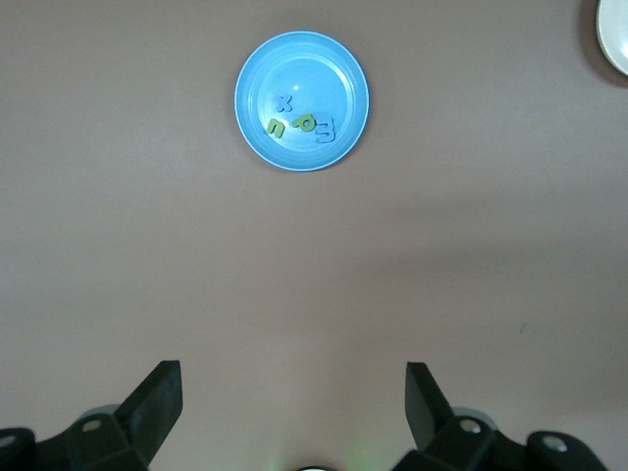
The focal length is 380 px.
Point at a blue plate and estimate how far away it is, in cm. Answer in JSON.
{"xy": [301, 90], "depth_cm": 57.6}
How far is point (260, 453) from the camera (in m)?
0.694
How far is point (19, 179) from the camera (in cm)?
60.8
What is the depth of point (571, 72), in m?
0.573
